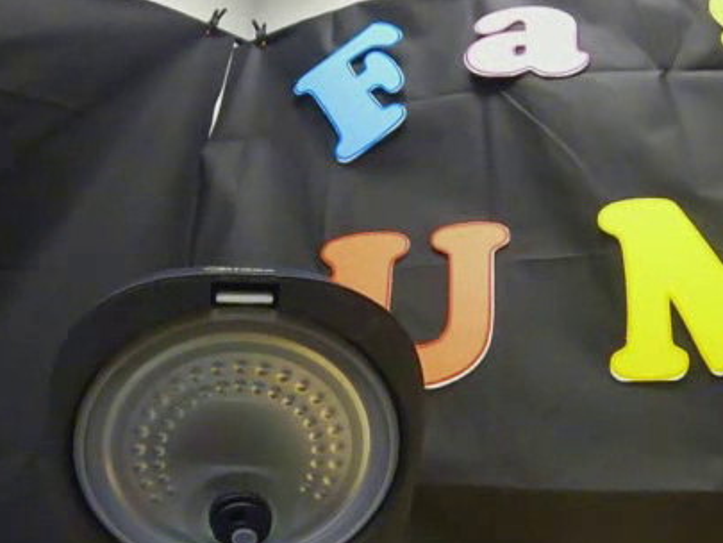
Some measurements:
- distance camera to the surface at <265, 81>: 46 inches
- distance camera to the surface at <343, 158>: 39 inches
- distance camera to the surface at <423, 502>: 28 inches
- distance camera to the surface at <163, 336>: 11 inches
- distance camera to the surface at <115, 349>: 10 inches
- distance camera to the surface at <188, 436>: 11 inches
